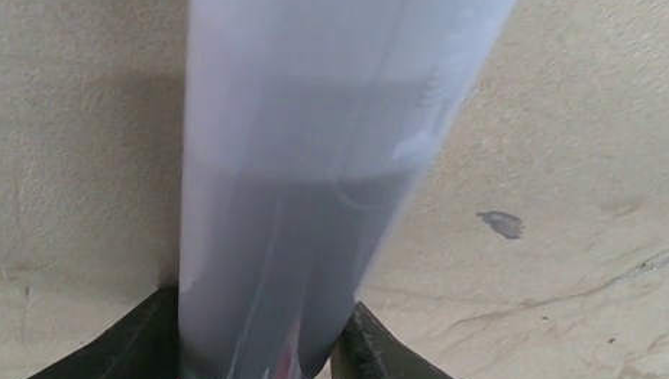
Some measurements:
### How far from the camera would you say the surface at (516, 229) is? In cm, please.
14.3 centimeters

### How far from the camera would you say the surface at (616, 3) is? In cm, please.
10.1 centimeters

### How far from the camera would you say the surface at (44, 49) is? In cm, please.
9.2 centimeters

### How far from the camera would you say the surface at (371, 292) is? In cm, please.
15.5 centimeters

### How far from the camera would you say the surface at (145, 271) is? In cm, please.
13.7 centimeters

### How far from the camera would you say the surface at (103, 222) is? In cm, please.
12.3 centimeters

